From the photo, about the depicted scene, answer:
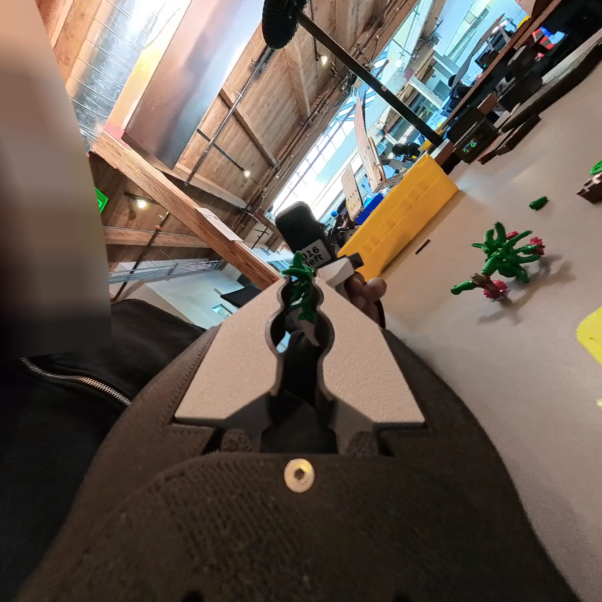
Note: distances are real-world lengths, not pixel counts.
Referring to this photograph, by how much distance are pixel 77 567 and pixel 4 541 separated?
0.191 meters

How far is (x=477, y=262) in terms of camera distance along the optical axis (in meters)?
0.249

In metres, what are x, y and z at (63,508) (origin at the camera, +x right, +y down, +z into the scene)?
(-0.153, 0.133, 0.162)

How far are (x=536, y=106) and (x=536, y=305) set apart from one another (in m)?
0.491

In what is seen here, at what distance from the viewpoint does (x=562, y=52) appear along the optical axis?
6.354ft

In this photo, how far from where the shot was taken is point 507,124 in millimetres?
471

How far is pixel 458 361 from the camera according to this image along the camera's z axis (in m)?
0.176

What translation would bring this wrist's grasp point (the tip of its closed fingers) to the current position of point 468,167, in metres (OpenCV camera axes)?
(0.397, -0.303, 0.447)

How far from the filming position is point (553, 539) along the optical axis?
0.271 ft

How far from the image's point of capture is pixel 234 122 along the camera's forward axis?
4.208 metres

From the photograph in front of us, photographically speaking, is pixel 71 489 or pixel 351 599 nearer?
pixel 351 599

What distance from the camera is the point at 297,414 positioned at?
0.298 m

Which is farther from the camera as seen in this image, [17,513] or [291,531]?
[17,513]

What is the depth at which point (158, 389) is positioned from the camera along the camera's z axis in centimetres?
7.1

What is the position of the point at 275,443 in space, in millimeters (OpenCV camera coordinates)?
(-26, 148, 262)

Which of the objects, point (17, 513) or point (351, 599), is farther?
point (17, 513)

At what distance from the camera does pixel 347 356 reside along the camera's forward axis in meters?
0.082

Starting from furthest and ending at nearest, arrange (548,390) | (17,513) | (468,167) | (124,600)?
(468,167)
(17,513)
(548,390)
(124,600)

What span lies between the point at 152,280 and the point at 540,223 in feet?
17.051

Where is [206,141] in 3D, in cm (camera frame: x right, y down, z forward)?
(-148.9, -251.6, 397.7)

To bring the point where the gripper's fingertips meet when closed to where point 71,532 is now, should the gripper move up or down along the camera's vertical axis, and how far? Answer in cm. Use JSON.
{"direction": "down", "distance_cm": 5.6}

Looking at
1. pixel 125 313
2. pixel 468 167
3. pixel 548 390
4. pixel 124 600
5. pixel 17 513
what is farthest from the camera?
pixel 468 167

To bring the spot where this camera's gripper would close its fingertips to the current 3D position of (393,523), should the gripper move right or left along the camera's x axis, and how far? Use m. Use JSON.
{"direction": "right", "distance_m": 0.016}

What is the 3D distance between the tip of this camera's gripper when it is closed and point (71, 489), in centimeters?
21.1

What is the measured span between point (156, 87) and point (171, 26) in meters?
0.428

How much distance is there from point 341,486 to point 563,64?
909mm

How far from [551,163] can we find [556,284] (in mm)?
206
